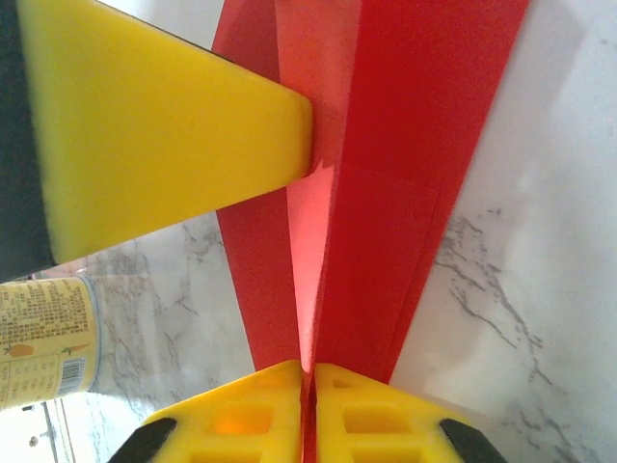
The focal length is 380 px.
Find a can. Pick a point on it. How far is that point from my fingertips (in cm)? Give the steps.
Where the fingertips would meet: at (310, 381), depth ~ 9.3 cm
Can: at (50, 337), depth ~ 20.7 cm
Ahead = object depth - fingertip depth = 20.7 - 9.3 = 11.4 cm
Right of the fingertips ~ -14.2 cm
Down from the fingertips ~ 2.0 cm
Straight-line distance = sqrt(ahead**2 + right**2 + down**2) = sqrt(11.4**2 + (-14.2)**2 + 2.0**2) = 18.3 cm
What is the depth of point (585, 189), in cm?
6.1
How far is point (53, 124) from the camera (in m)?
0.04
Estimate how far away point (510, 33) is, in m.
0.07
